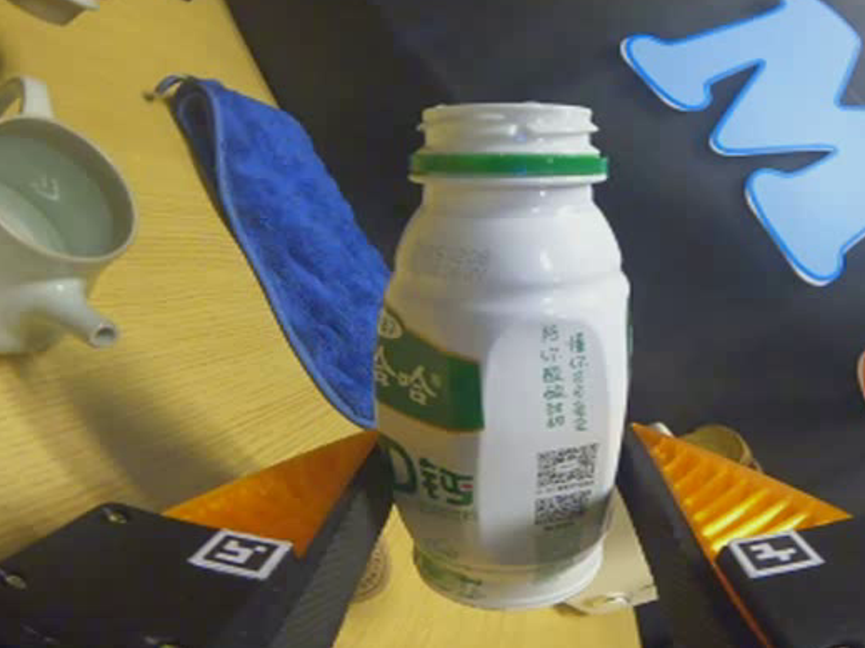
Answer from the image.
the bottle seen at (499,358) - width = 5.5 centimeters
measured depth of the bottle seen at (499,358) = 9.5 centimeters
